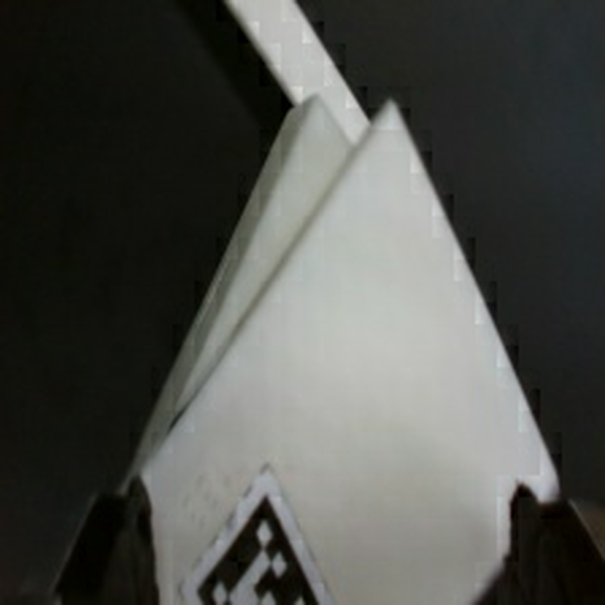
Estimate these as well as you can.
Measured from the camera, the spot at x=452, y=403 is 95 mm away.
The z-distance from the camera to the spot at x=225, y=384 is 90 mm.
The distance between the lens and the spot at x=395, y=422 is 94 mm.
From where the picture was taken, the spot at x=417, y=352 is about 93 mm away.
The spot at x=395, y=422 and the spot at x=452, y=403 are 13 mm apart.
Relative to the camera, the spot at x=314, y=287 sits at a depth of 91 mm.
The distance from the camera to the spot at x=249, y=571 is 92 mm.
By my estimate, the spot at x=222, y=441 is 90 mm from the camera.
